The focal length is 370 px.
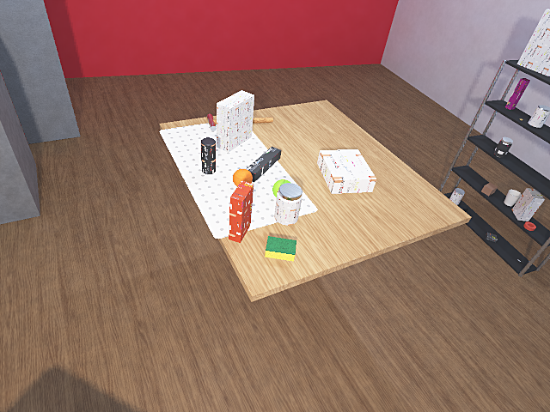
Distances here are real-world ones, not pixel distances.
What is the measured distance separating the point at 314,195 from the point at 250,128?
1.455ft

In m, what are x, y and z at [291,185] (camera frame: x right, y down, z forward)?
(0.054, -0.065, 1.206)

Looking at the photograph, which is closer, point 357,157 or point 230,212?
point 230,212

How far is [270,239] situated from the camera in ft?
3.743

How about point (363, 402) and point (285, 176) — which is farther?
point (363, 402)

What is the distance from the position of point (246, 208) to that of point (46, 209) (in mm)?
1827

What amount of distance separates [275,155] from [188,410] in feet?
3.652

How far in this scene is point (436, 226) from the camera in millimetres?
1319

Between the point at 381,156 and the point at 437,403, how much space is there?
1139 mm

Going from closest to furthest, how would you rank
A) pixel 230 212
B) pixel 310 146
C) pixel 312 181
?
pixel 230 212 → pixel 312 181 → pixel 310 146

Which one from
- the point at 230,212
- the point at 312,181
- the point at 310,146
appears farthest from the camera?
the point at 310,146

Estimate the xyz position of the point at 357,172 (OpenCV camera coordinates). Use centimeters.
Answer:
(30.8, -12.4, 140.5)

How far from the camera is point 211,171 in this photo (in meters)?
1.397

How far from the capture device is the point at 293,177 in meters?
1.451

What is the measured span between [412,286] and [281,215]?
131.3cm

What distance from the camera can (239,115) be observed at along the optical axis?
4.857 ft

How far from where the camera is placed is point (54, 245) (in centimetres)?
213.3

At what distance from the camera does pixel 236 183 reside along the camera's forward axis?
1.333 meters

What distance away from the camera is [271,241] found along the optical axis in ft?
3.718

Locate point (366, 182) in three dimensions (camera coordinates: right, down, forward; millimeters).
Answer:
(340, -88, 1391)

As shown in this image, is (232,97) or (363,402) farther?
(363,402)

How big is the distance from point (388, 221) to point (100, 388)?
4.498 feet

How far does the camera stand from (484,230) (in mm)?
2601
